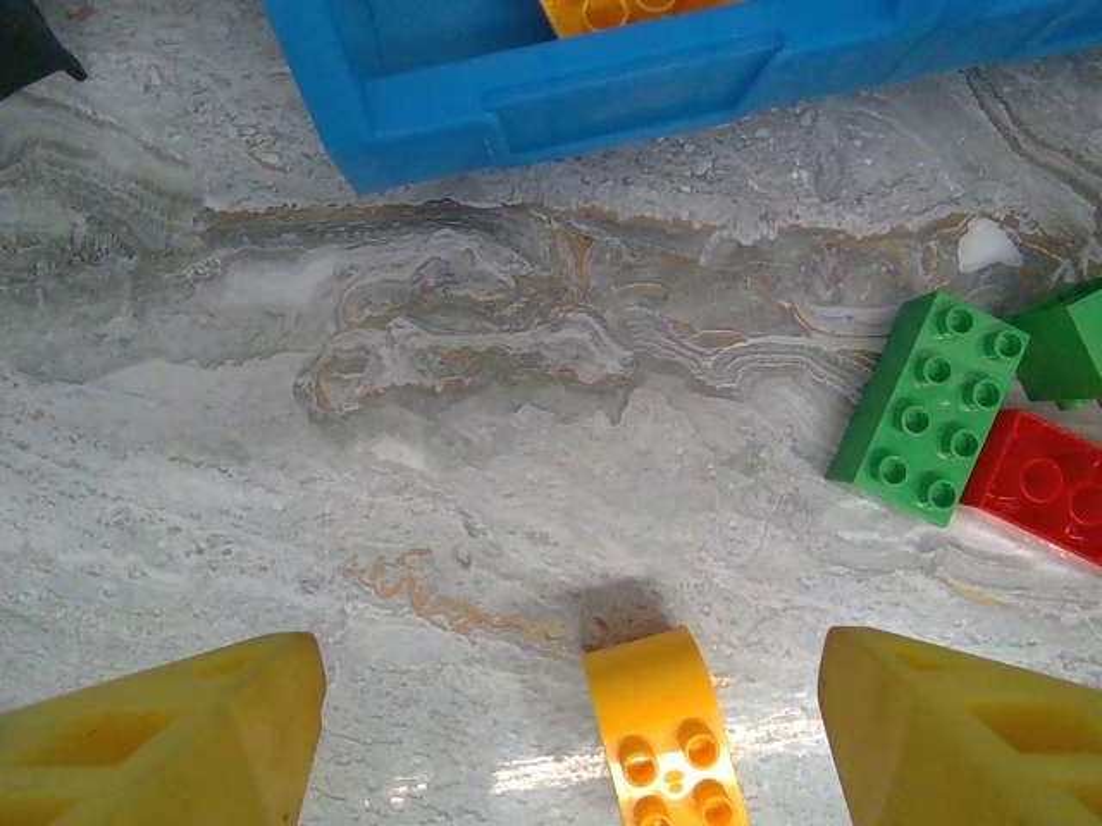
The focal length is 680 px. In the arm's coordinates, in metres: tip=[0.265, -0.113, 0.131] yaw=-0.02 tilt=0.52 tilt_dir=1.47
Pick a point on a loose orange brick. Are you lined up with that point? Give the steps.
Loose orange brick: at (663, 732)
Where the gripper would land: (550, 555)
Offset right in the image ~ 0.028 m
Offset up in the image ~ -0.039 m
Image right, in the arm's axes = (cos(yaw), sin(yaw)) = (cos(-0.02), sin(-0.02)) = (1.000, -0.020)
Image up, in the arm's axes = (-sin(yaw), cos(yaw)) = (0.020, 1.000)
Move = offset right * image right + offset up * image up = 0.028 * (1.000, -0.020) + (-0.039) * (0.020, 1.000) = (0.027, -0.040) m
Goal = tip + move = (0.265, -0.113) + (0.027, -0.040) = (0.292, -0.153) m
Length of the move = sqrt(0.027**2 + (-0.040)**2) = 0.048 m
Lined up (within 0.02 m)? 0.048 >= 0.02, so no
